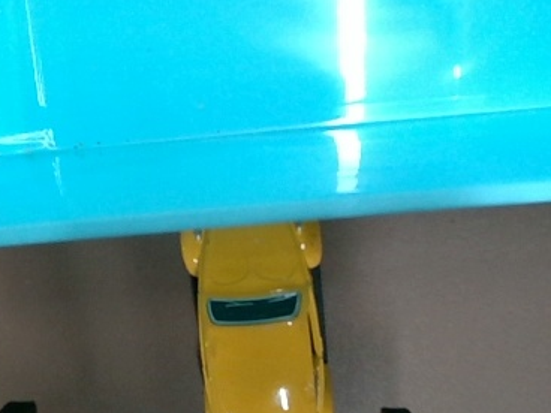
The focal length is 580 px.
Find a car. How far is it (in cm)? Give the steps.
Location: (261, 364)
Edge pixels: (199, 351), (323, 342)
Apparent size = √((323 − 199)² + (351 − 342)²) = 124 px
Real size ≈ 4.2 cm
Distance from the camera = focal length × real size / apparent size = 580 × 4.2 / 124 = 19.6 cm
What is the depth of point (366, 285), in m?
0.221
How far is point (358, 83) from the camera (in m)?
0.200
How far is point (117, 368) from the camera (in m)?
0.231
